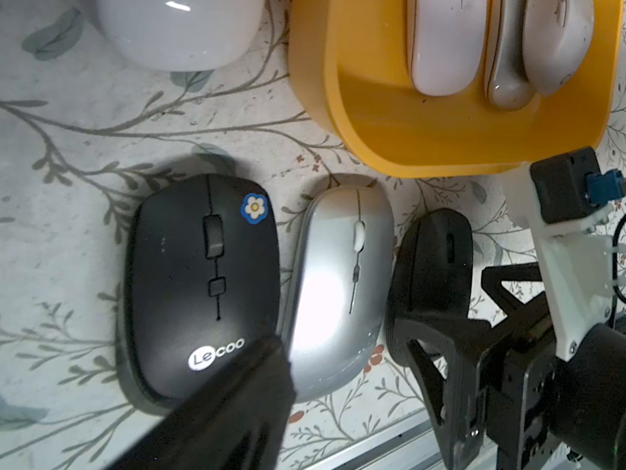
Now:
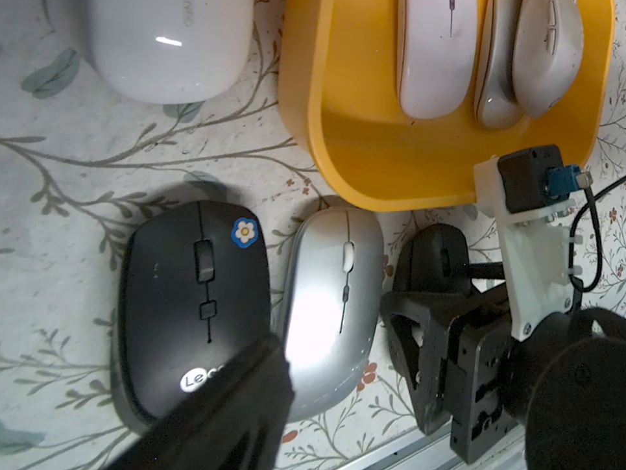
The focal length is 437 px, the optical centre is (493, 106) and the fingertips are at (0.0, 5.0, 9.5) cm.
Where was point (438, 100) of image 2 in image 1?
[450, 76]
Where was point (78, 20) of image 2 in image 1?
out of view
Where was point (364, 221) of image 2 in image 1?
[374, 200]
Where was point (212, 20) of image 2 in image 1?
out of view
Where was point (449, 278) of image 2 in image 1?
[454, 265]
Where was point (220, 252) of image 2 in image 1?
[229, 227]
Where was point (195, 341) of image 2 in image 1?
[204, 318]
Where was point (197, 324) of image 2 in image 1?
[206, 301]
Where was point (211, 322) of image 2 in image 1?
[221, 300]
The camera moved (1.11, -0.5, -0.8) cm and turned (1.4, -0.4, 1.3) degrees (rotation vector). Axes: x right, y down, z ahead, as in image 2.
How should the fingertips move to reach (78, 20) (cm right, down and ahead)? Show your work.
Match in image 1: out of view, so can't triangulate
Estimated depth ≈ 16.7 cm
Right of the camera ≈ -15.9 cm
Down from the camera ≈ -3.1 cm
Offset = (right, down, depth) − fingertips = (-15.9, -3.1, 16.7) − (0.0, 5.0, 9.5) = (-15.9, -8.1, 7.2) cm
Would closing now pinch that exact spot? no
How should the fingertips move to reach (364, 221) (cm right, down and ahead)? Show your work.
Match in image 1: (374, 200)
Lens distortion: small
Corrected for the turn = (374, 200) rotated by (-1.4, 0.4, -1.3) degrees = (379, 214)
Disparity in x = 379 − 364 = 15 px
Pixels from centre = 379 − 493 = -114 px
Depth = (focal length × move right − pixels from centre × move ahead) / disparity = (437 × 1.11 − (-114) × (-0.8)) / 15 = (485.07 − 91.2) / 15 = 393.87 / 15 = 26.3 cm
Right of the camera ≈ -7.8 cm
Down from the camera ≈ 6.5 cm
Offset = (right, down, depth) − fingertips = (-7.8, 6.5, 26.3) − (0.0, 5.0, 9.5) = (-7.8, 1.5, 16.8) cm
Would closing now pinch that exact spot? no
